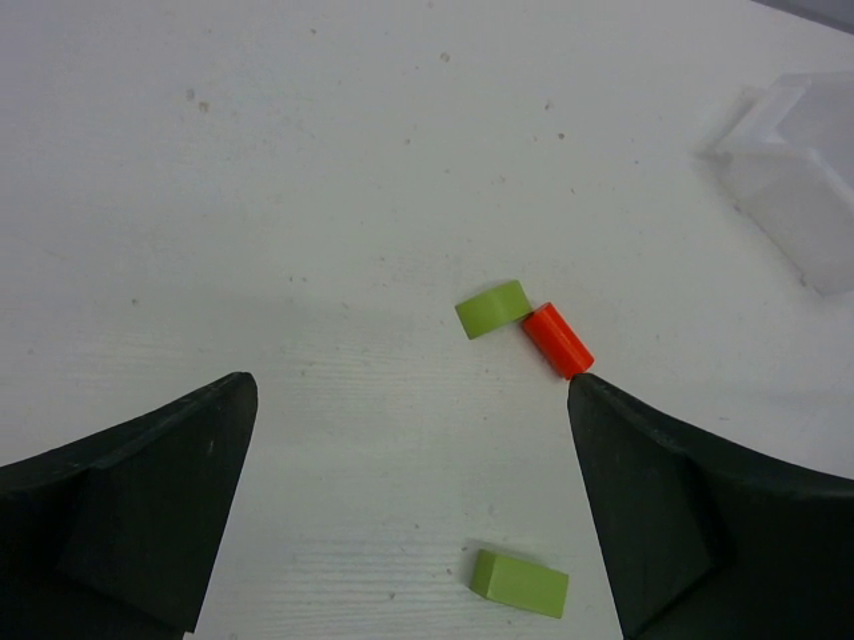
Q1. Okay, and how long is the green rectangular block at pixel (518, 583)? Use centimetres. Round it.
A1. 6 centimetres

Q2. How wide is the green rectangular block at pixel (518, 583), so I know how far to open the claw? Use centimetres. Round it.
A2. 3 centimetres

Q3. Could you estimate how far the orange cylinder is from the camera? Use centimetres. Round it.
A3. 35 centimetres

Q4. Measure the width of the green half-round block at pixel (490, 310) from the image. Use centimetres. Round it.
A4. 3 centimetres

Q5. What is the depth value of the green rectangular block at pixel (518, 583)? Use centimetres. Round it.
A5. 30 centimetres

